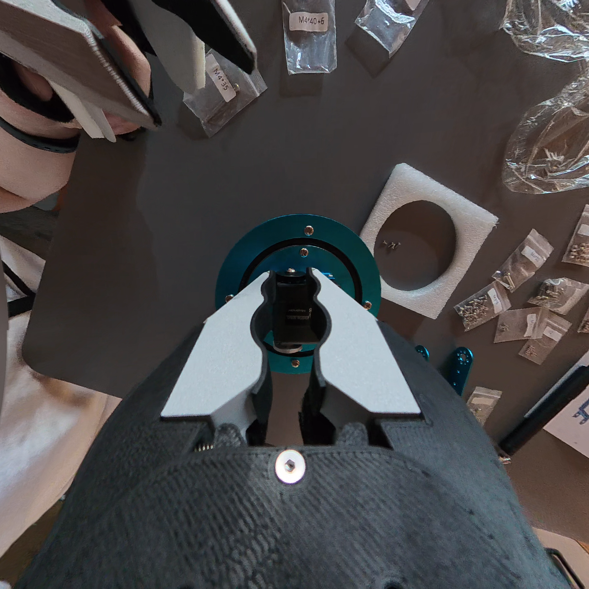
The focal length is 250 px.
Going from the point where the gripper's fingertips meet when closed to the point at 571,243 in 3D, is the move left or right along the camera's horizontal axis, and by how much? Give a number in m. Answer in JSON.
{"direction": "right", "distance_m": 0.305}

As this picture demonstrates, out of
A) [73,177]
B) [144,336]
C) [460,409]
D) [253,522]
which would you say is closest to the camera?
[253,522]

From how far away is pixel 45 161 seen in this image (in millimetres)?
226

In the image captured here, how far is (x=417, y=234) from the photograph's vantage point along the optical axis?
0.824 feet

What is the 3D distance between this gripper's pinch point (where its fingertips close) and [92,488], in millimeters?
122

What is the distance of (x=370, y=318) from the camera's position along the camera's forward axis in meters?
0.097

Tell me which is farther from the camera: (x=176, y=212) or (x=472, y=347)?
(x=472, y=347)

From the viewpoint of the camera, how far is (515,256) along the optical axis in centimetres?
26.7

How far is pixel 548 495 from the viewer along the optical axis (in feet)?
1.303

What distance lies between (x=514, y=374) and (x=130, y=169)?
0.483m

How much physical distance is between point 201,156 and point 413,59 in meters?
0.194

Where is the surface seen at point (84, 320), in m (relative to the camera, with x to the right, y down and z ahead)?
(-0.204, 0.025, 0.239)

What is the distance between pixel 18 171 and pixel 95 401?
0.255 meters

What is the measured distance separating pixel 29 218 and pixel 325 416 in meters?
0.993

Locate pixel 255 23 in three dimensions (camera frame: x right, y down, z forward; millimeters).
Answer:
(-30, -205, 187)

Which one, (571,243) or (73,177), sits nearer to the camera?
(73,177)

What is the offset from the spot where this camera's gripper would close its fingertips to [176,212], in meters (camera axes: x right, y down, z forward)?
(-0.103, -0.060, 0.068)

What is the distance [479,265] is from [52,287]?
42.7cm

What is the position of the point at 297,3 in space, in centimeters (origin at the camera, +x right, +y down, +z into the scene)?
(0.2, -21.8, 18.5)

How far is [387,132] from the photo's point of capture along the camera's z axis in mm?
220

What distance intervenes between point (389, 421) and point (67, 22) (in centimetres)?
14.2

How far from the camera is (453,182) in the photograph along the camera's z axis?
240 millimetres

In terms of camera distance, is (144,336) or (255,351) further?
(144,336)

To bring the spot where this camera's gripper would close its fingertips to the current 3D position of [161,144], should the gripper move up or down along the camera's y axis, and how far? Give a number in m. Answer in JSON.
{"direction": "up", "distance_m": 0.111}

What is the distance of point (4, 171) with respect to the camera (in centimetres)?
22.6

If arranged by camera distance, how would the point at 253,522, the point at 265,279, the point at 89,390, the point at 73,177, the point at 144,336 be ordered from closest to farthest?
the point at 253,522 < the point at 265,279 < the point at 73,177 < the point at 144,336 < the point at 89,390

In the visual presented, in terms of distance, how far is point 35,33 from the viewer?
0.072 meters
